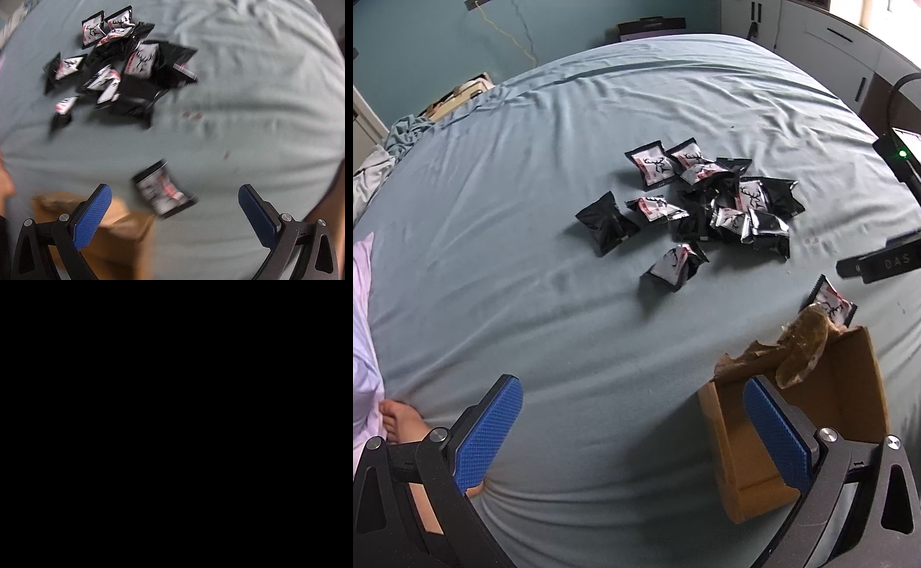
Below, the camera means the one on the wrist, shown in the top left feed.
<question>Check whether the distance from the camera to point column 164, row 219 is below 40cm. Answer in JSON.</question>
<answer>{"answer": true}</answer>
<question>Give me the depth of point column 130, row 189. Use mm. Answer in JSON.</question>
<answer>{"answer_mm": 217}</answer>
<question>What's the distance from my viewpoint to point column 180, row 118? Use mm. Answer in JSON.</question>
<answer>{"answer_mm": 202}</answer>
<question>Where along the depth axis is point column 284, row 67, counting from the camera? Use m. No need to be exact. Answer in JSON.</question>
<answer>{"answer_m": 0.17}</answer>
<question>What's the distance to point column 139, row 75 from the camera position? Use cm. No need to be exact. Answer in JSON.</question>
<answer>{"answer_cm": 19}</answer>
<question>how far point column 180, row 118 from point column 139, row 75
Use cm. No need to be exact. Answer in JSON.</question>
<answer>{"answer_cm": 8}</answer>
